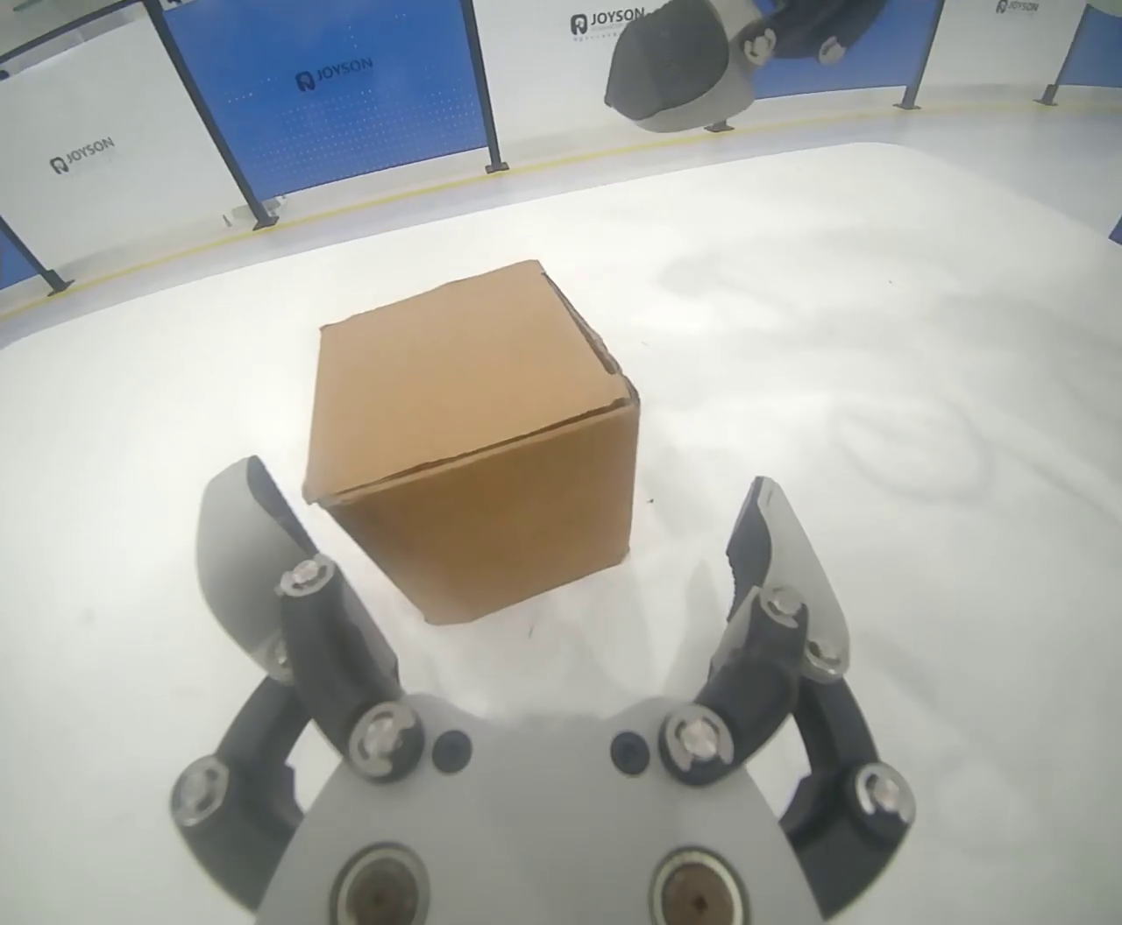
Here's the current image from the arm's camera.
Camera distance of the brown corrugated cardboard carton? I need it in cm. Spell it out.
ten centimetres

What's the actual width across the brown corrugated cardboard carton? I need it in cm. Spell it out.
eight centimetres

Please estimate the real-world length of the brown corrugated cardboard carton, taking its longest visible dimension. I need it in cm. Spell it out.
eleven centimetres

